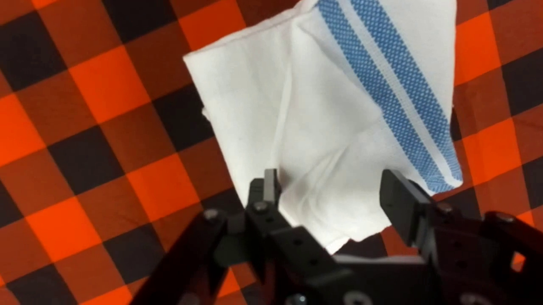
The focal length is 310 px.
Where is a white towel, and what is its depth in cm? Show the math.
Location: (323, 84)
Endpoints: (226, 163), (453, 71)
Apparent span = sqrt((453 - 226)**2 + (163 - 71)**2) = 245 px
Physical span ~ 13.6 cm
Distance from the camera = focal length * physical span / apparent span = 310 * 13.6 / 245 = 17.2 cm
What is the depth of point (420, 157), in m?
0.167
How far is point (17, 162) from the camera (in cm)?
22.7
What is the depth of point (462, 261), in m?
0.088
